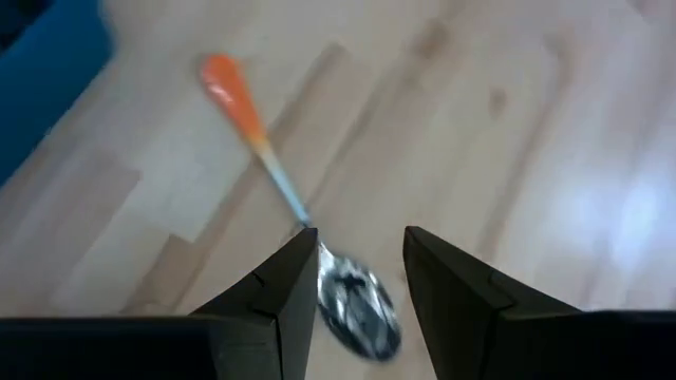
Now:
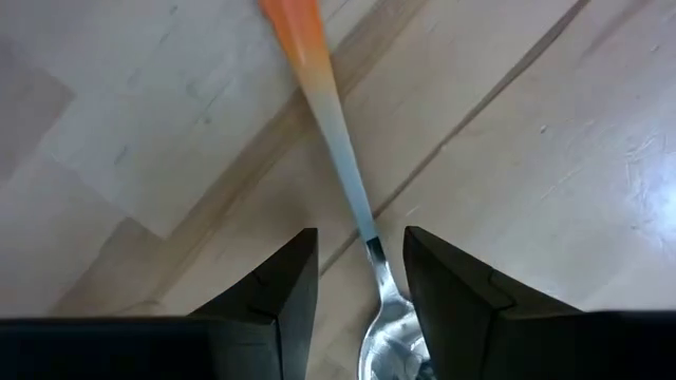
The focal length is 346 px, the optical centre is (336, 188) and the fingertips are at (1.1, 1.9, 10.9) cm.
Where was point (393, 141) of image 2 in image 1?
[306, 169]
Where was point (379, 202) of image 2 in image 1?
[306, 200]
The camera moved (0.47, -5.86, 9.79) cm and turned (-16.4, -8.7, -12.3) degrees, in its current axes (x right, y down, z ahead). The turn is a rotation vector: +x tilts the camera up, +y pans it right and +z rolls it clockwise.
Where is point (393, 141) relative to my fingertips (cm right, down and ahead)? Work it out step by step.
In image 1: (306, 169)
Lens distortion: small
Without the rotation = (306, 169) rotated by (16.4, 8.7, 12.3) degrees = (375, 65)
Disparity in y = 65 - 141 = -76 px
Pixels from centre = 65 - 188 = -123 px
Depth = (focal length * move down - pixels from centre * move ahead) / disparity = (346 * (-5.86) - (-123) * 9.79) / (-76) = (-2027.56 - (-1204.17)) / (-76) = -823.39 / (-76) = 10.8 cm
Right of the camera = (x - centre x) * depth / focal length = (393 - 336) * 10.8 / 346 = 1.8 cm
Down from the camera = (y - centre y) * depth / focal length = (141 - 188) * 10.8 / 346 = -1.5 cm
Offset = (right, down, depth) - fingertips = (1.8, -1.5, 10.8) - (1.1, 1.9, 10.9) = (0.7, -3.4, -0.1) cm
Between the fingers? no
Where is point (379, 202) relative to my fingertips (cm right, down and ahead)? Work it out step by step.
In image 1: (306, 200)
Lens distortion: small
Without the rotation = (306, 200) rotated by (16.4, 8.7, 12.3) degrees = (367, 99)
Disparity in y = 99 - 202 = -103 px
Pixels from centre = 99 - 188 = -89 px
Depth = (focal length * move down - pixels from centre * move ahead) / disparity = (346 * (-5.86) - (-89) * 9.79) / (-103) = (-2027.56 - (-871.31)) / (-103) = -1156.25 / (-103) = 11.2 cm
Right of the camera = (x - centre x) * depth / focal length = (379 - 336) * 11.2 / 346 = 1.4 cm
Down from the camera = (y - centre y) * depth / focal length = (202 - 188) * 11.2 / 346 = 0.5 cm
Offset = (right, down, depth) - fingertips = (1.4, 0.5, 11.2) - (1.1, 1.9, 10.9) = (0.3, -1.4, 0.3) cm
Between the fingers? maybe
